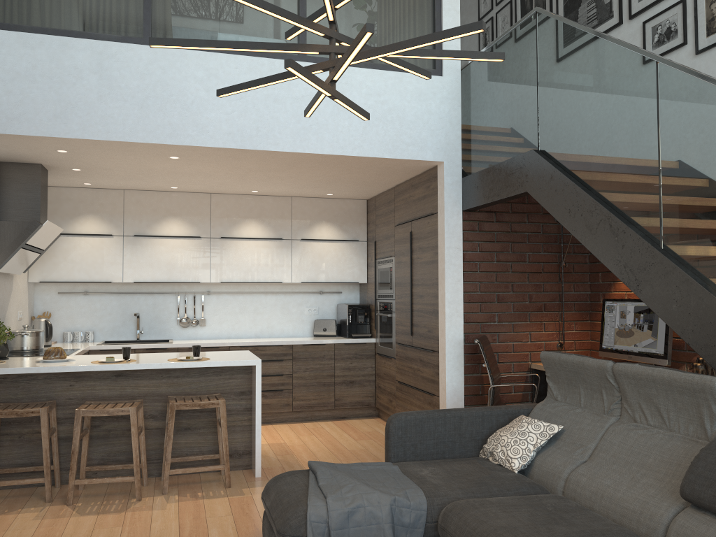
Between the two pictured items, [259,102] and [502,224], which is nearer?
[259,102]

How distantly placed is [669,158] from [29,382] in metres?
4.22

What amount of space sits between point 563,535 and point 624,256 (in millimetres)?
1520

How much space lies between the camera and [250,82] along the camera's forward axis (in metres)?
2.29

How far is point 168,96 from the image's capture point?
4.44 m

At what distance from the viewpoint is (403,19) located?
5034 mm

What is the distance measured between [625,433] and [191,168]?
12.8 feet

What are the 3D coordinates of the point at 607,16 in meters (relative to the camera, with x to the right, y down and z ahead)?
(2.07, -2.09, 5.15)

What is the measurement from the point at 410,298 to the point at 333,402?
1.60m

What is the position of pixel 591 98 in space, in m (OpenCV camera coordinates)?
(1.34, -0.98, 3.57)

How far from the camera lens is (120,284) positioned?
6.54 meters

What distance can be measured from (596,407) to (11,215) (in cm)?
454

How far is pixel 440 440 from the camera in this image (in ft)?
11.5

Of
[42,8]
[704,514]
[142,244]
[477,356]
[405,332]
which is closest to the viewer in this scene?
[704,514]

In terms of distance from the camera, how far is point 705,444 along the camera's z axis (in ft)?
8.41

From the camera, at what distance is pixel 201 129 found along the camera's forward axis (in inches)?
177

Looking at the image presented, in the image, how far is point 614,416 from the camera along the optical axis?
10.3 feet

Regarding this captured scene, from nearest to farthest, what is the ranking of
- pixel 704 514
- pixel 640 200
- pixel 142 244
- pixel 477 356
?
pixel 704 514 → pixel 640 200 → pixel 477 356 → pixel 142 244

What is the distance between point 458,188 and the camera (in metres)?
5.06

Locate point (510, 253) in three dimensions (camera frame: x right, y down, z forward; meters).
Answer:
(1.27, -0.13, 5.17)

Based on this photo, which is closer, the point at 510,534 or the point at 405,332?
the point at 510,534

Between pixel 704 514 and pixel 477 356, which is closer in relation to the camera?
pixel 704 514

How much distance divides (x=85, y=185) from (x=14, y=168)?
1.08 metres
